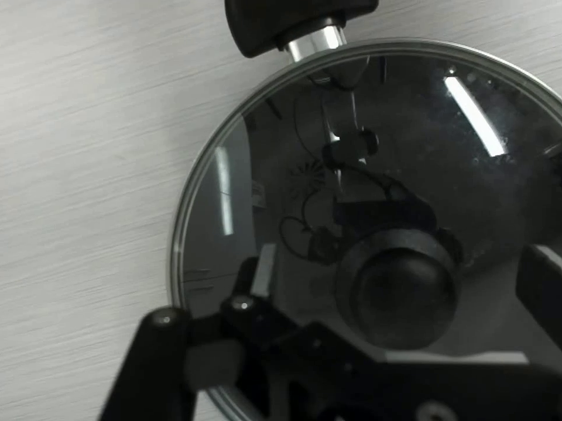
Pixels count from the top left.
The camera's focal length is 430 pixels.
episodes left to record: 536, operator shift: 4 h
Q1. Which is further off, the point at (420, 256) or the point at (130, 385)? Reply in plain English.
A1. Seen from the camera, of the point at (420, 256) and the point at (130, 385) the further one is the point at (420, 256).

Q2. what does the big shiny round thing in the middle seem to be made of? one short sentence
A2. It looks like glass with a metal rim.

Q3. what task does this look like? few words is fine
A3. Reaching for a pan lid's knob

Q4. Is the point at (308, 378) at less than 4.9 in from the camera? Answer yes or no.
A4. yes

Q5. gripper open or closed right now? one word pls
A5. Open

Q6. What's the distance from my viewpoint to the knob at (405, 298), in inches? Reply in plain English.
A6. The estimated depth of the knob at (405, 298) from the camera is 6.8 in.

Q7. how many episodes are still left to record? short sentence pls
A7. There are 536 episodes left to record.

